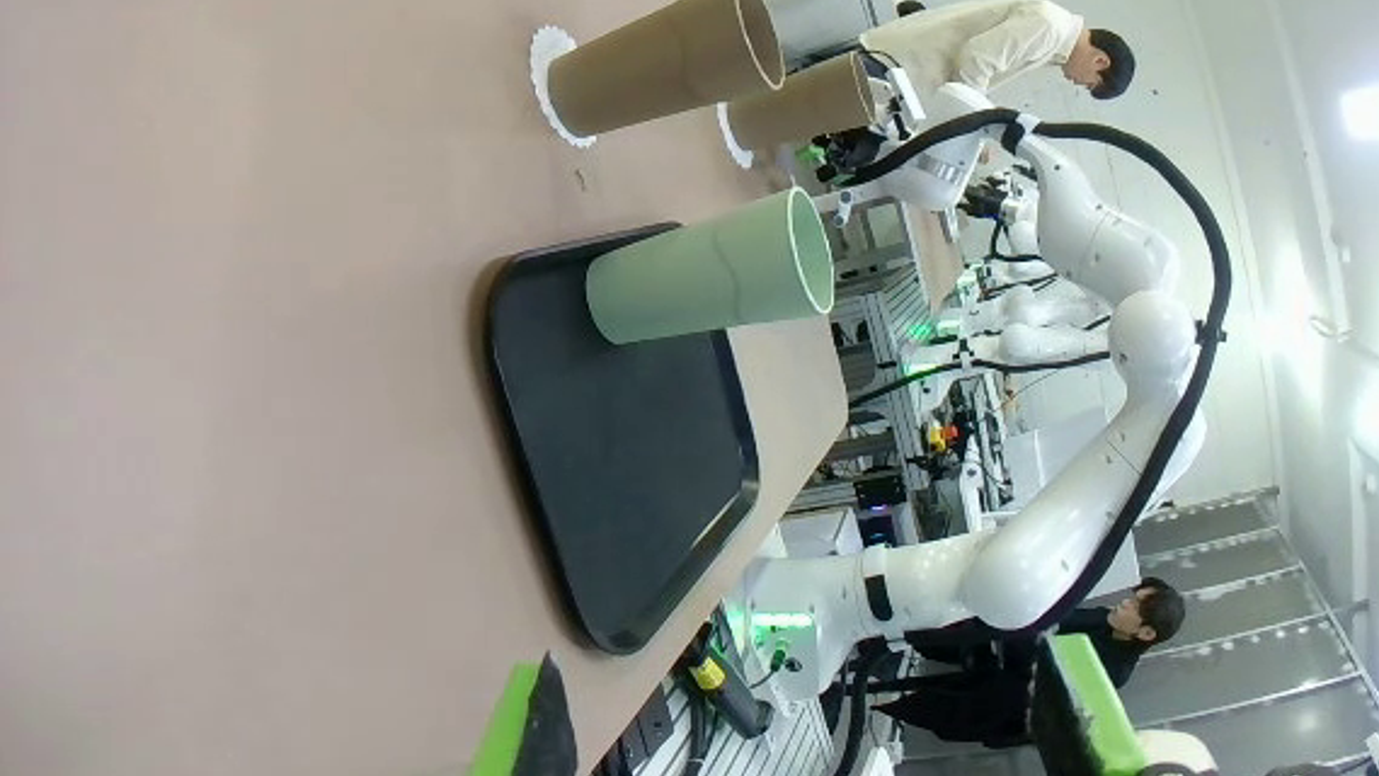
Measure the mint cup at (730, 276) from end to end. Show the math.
Actual size: about 17.3 cm
Edges: (593, 322), (828, 244)
Apparent size = sqrt((828 - 593)^2 + (322 - 244)^2) = 248 px
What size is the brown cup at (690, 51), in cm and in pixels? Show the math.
Actual size: about 16.7 cm
Edges: (551, 94), (772, 27)
Apparent size = sqrt((772 - 551)^2 + (94 - 27)^2) = 231 px
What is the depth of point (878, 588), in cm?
103.6
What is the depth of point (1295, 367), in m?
4.355
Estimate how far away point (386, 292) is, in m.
0.420
